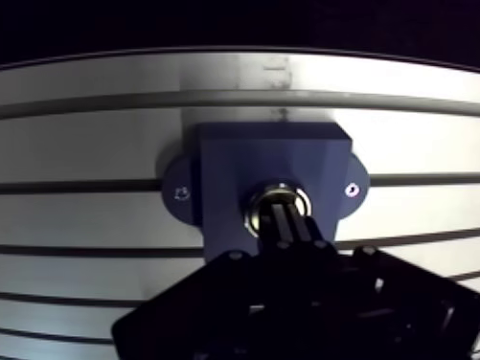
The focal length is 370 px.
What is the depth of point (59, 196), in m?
0.210
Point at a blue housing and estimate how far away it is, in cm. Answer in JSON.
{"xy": [267, 153], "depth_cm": 17.4}
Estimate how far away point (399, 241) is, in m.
0.240
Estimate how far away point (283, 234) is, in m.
0.149
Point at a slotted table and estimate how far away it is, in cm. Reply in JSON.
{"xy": [55, 144], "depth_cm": 19.3}
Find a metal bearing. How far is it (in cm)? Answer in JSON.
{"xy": [278, 190], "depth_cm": 17.6}
